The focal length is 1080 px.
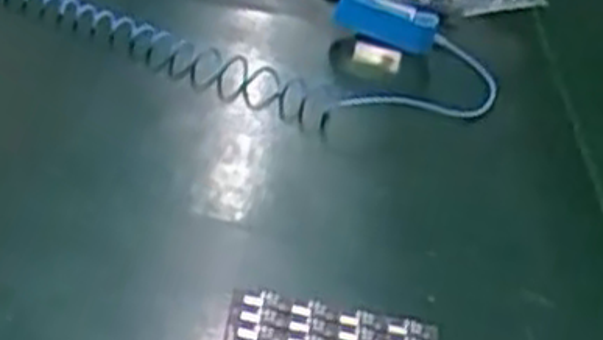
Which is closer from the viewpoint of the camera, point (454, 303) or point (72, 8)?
point (454, 303)

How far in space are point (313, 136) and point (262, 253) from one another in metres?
0.103

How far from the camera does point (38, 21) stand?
0.608 meters

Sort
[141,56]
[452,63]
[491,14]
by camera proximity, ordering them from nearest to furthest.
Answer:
[141,56] → [452,63] → [491,14]

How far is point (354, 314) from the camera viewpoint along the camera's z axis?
433 millimetres

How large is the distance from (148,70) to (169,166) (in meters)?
0.073

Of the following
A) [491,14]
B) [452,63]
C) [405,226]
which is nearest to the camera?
[405,226]

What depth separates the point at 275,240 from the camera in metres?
0.472

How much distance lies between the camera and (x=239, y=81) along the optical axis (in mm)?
573

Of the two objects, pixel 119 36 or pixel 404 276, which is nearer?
pixel 404 276

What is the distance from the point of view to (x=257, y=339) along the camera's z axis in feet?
1.357

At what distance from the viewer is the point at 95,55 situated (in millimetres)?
592

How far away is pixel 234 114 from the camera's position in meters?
0.558

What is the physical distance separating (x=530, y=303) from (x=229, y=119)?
0.177 meters

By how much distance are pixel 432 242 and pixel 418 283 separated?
3.3 centimetres

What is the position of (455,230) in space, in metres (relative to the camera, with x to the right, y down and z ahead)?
(0.070, 0.027, 0.500)

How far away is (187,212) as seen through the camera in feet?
1.587

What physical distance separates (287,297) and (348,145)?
135 millimetres

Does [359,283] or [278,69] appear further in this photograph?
[278,69]

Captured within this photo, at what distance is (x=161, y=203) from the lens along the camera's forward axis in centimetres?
48.7

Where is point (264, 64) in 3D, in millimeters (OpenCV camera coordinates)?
(-21, -58, 598)

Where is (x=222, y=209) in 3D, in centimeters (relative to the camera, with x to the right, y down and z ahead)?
(-3.6, 1.8, 49.2)

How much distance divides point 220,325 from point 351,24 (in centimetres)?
27.2
